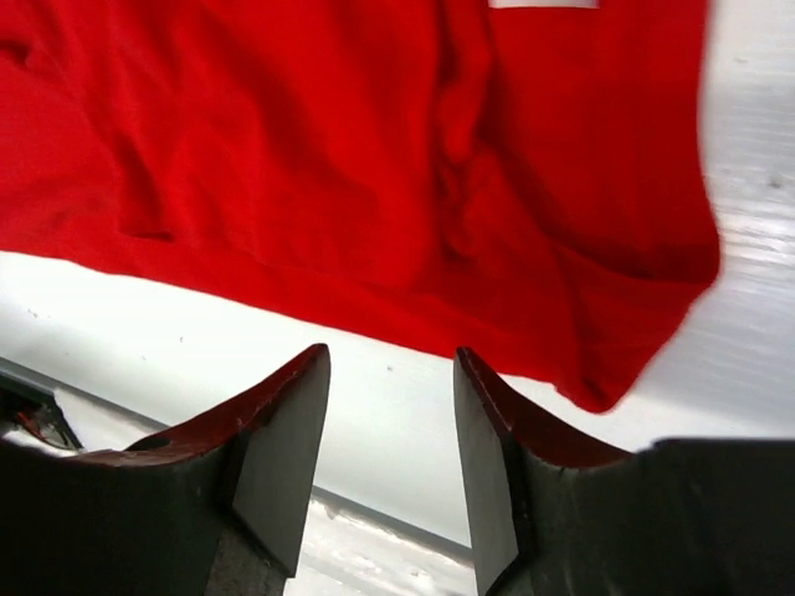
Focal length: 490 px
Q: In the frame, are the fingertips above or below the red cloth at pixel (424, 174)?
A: below
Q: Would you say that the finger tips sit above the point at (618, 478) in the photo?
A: yes
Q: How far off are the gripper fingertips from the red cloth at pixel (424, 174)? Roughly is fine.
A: 56 millimeters
